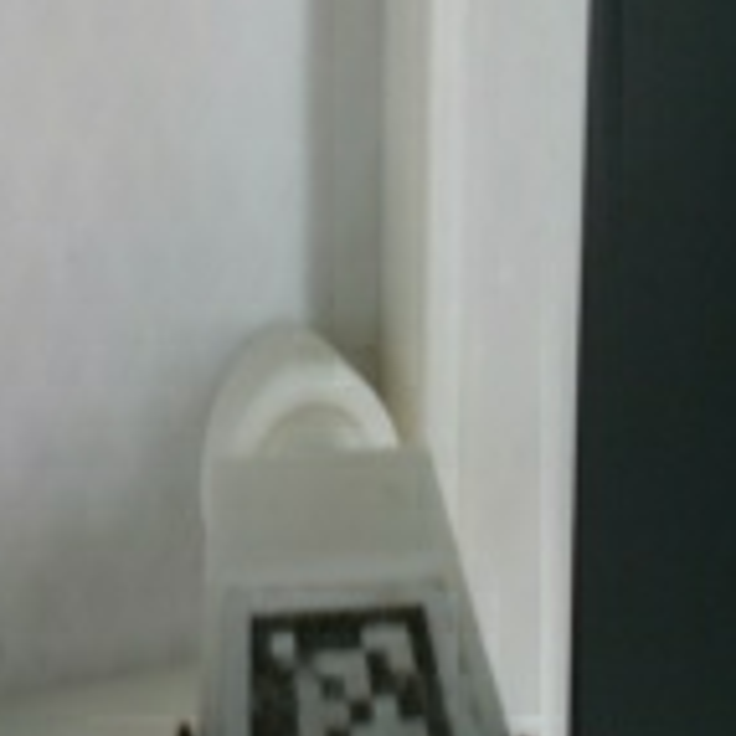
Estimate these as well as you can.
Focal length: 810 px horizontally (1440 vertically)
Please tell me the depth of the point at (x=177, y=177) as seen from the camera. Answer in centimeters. 14.2 cm, roughly.
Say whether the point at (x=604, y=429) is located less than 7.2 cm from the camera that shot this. No.
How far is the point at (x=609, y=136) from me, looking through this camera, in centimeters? About 16.9 cm.
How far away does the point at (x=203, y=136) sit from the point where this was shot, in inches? Approximately 5.6 in.
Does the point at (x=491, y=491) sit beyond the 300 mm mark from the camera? No.
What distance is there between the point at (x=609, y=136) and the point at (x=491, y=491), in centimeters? That's roughly 5.7 cm.
